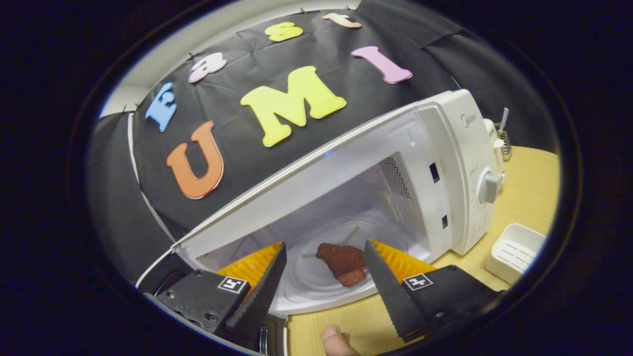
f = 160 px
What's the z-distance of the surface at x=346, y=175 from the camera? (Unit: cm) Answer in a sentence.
In camera coordinates, the surface at x=346, y=175 has a depth of 13.4 cm.
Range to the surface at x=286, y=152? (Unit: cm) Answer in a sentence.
From the lens, the surface at x=286, y=152 is about 53.8 cm away.
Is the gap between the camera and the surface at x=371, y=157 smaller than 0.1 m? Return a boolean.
False
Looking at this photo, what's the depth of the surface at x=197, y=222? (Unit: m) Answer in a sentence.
The estimated depth of the surface at x=197, y=222 from the camera is 0.536 m.
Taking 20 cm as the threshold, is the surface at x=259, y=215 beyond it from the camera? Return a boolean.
False
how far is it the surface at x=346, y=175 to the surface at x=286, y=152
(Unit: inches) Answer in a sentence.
The vector from the surface at x=346, y=175 to the surface at x=286, y=152 has a length of 17.3 in.
